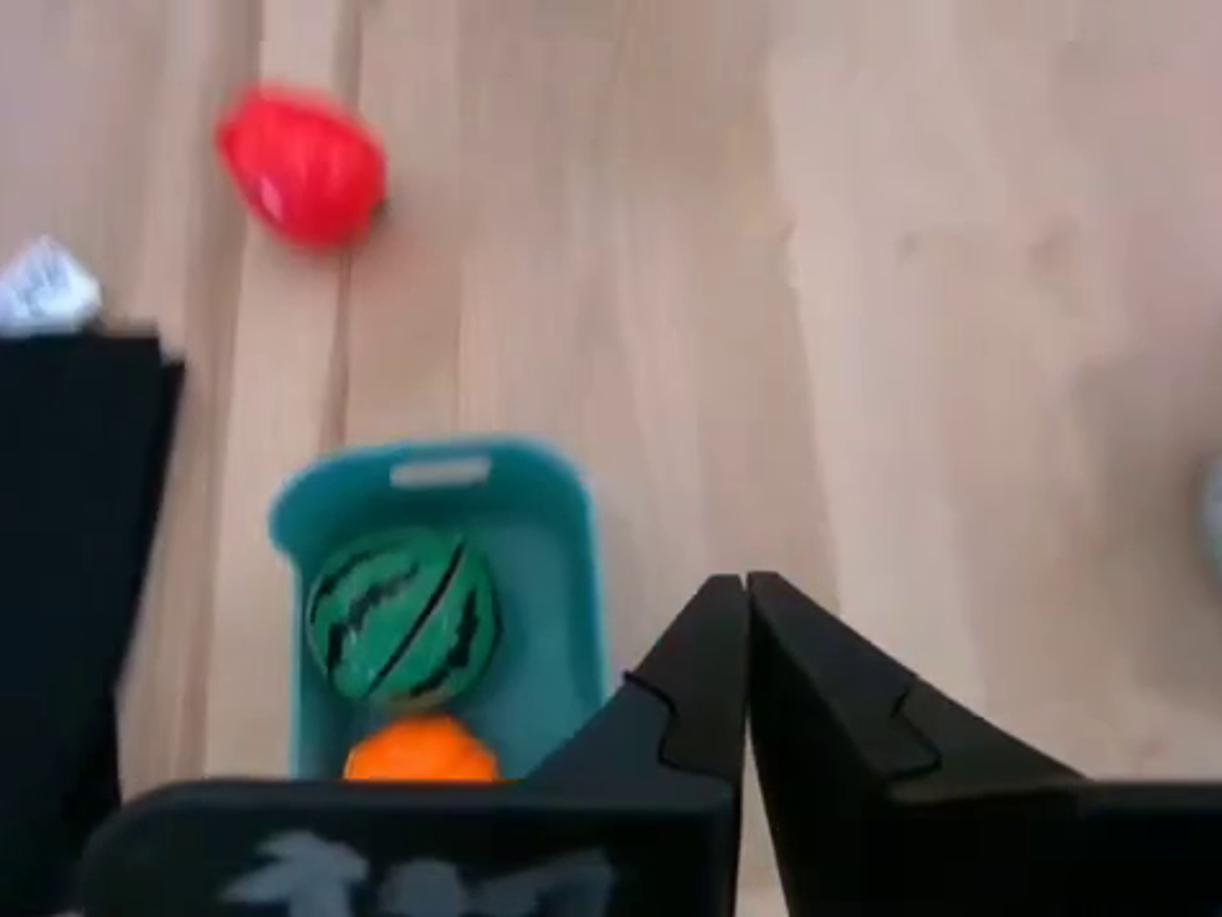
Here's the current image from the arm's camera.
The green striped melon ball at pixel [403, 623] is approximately 5.8 cm in width.
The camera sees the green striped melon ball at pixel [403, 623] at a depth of 24.8 cm.
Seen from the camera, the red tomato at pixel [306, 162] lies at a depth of 31.1 cm.
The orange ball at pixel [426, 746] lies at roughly 25.0 cm from the camera.
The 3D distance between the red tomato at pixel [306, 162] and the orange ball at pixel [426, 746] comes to 21.8 cm.
